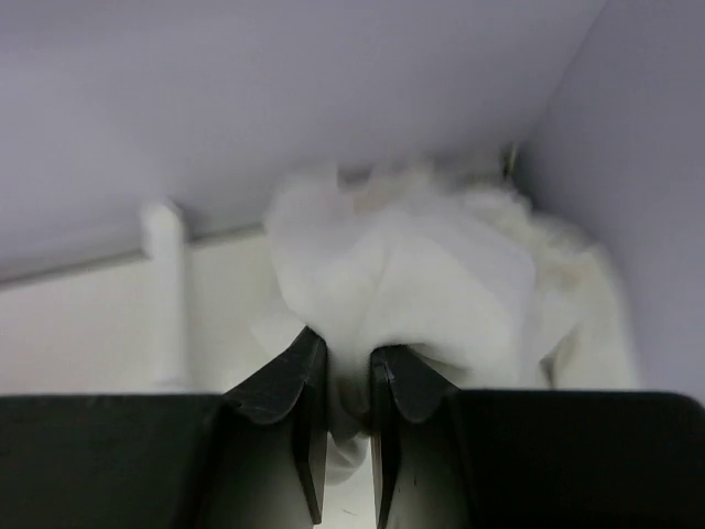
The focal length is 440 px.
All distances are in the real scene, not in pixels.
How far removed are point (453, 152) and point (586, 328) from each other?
0.191m

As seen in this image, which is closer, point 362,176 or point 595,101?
point 595,101

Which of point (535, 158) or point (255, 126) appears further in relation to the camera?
point (535, 158)

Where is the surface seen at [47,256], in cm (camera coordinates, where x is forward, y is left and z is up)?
(39.0, 27.3, 0.6)

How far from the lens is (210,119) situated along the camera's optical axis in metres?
0.291

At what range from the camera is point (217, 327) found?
1.174 feet

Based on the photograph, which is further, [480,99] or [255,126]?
[480,99]

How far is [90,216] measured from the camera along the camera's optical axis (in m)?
0.370

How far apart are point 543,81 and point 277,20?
0.696ft

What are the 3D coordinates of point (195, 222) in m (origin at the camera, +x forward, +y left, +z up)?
(0.391, 0.138, 0.037)

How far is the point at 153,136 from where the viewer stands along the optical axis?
293 mm

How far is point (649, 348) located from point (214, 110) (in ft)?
1.116

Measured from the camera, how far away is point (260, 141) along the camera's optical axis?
326 mm

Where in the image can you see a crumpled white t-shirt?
(441, 277)

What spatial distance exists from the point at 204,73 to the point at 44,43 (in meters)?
0.077

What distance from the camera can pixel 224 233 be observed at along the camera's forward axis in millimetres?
385

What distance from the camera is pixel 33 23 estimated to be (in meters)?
0.203

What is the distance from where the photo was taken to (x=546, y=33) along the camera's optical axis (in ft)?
0.922
